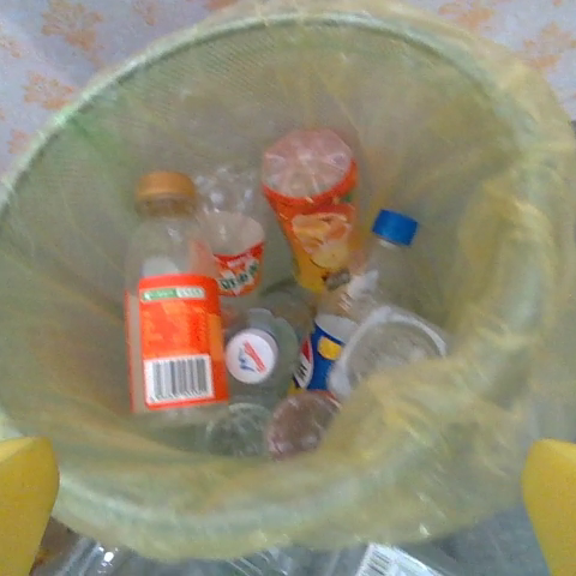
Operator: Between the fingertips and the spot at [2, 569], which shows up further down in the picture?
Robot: The spot at [2, 569].
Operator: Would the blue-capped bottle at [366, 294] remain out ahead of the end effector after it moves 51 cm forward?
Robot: No.
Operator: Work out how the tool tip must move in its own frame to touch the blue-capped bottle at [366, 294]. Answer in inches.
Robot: 2.2 right / 3.3 down / 9.2 forward
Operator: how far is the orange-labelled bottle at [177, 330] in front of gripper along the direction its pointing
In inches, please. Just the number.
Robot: 6.3
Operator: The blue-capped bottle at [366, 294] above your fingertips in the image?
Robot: Yes.
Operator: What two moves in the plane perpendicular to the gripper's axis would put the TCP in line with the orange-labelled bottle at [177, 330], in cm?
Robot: 6.4 left / 6.8 down
